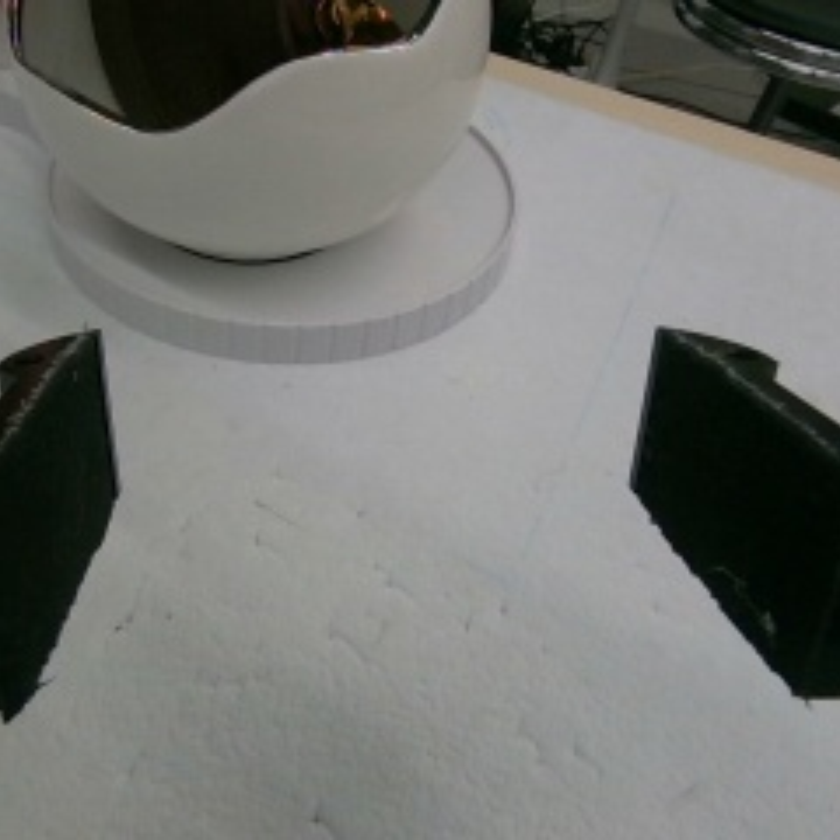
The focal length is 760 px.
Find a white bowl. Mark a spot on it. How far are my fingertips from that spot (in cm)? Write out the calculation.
Where the fingertips would meet: pixel (374, 463), depth ≈ 11.2 cm
White bowl: pixel (257, 183), depth ≈ 18.8 cm
Ahead = object depth − fingertip depth = 18.8 − 11.2 = 7.6 cm
Right of the fingertips ≈ -2.3 cm
Down from the fingertips ≈ -6.5 cm
Distance = √(ahead² + right² + down²) = √(7.6² + (-2.3)² + (-6.5)²) = 10.3 cm
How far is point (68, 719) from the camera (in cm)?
15.6
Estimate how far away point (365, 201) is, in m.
0.205
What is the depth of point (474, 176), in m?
0.279
